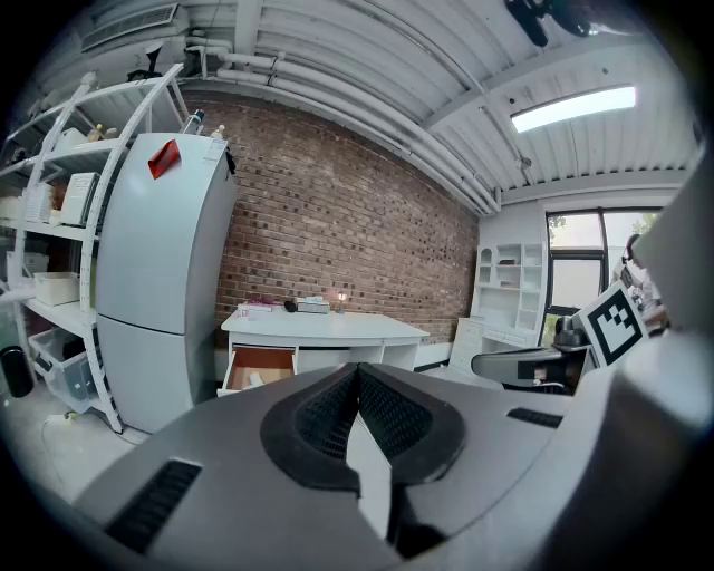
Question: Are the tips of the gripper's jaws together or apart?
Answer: Together, so it appears closed

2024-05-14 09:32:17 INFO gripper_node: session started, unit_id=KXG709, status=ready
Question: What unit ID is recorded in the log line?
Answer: The recorded unit ID is KXG709.

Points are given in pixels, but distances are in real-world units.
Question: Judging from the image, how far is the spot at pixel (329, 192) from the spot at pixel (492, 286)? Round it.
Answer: Approx. 2.6 meters

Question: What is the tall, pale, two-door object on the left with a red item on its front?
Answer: A refrigerator

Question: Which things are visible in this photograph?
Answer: The photograph shows a gripper, a refrigerator, metal shelving, a white desk with an open drawer, a brick wall, a white cabinet, a window and a black-and-white square marker.

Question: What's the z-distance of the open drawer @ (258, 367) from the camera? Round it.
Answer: Approx. 0.7 meters

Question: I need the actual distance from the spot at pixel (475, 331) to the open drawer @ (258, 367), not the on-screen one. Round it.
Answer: Approx. 2.4 meters

